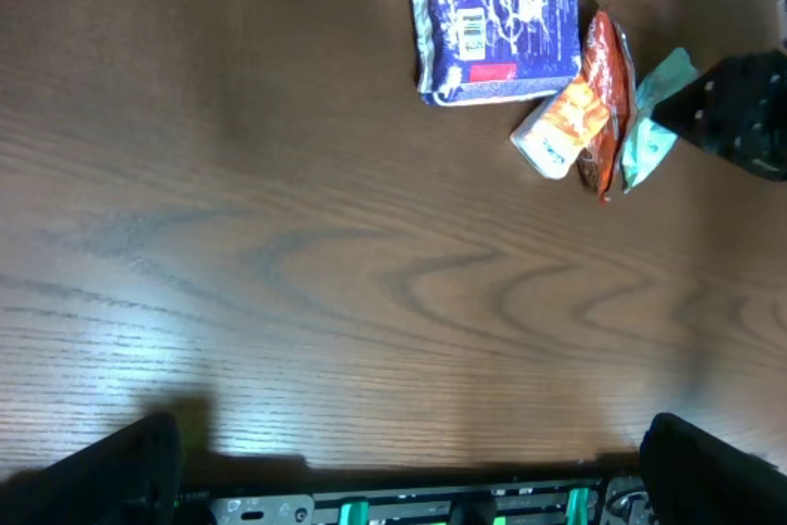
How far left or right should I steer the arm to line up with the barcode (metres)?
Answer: Something like 0.046 m right.
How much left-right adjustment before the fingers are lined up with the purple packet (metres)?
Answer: Approximately 0.066 m right.
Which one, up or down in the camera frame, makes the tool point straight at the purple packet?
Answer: Up, in its own frame.
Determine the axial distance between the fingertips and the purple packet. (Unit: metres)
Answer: The purple packet is 0.312 m ahead.
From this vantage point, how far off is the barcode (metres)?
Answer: It's roughly 0.338 m from the lens.
